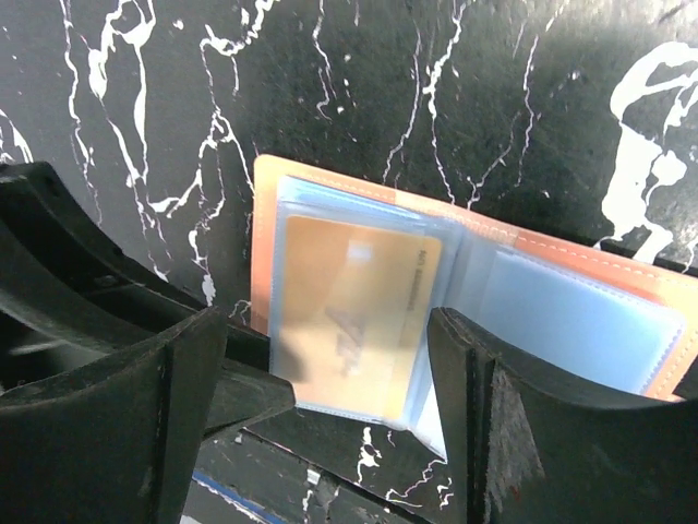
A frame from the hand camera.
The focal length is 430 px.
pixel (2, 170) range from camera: 13.8 cm
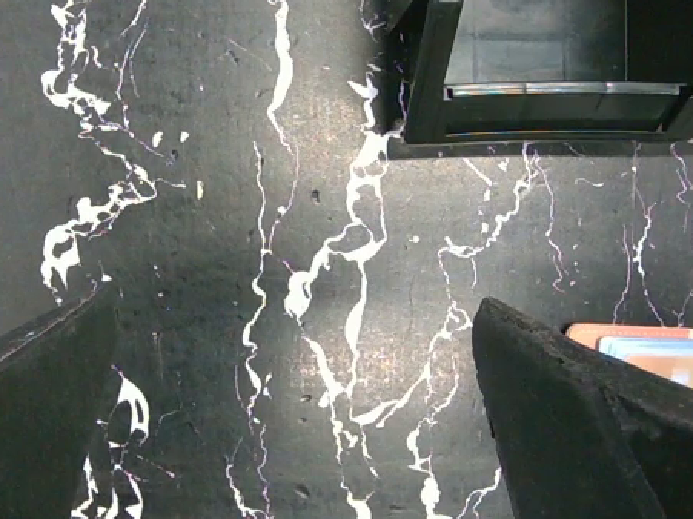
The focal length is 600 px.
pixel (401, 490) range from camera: 28.2 cm
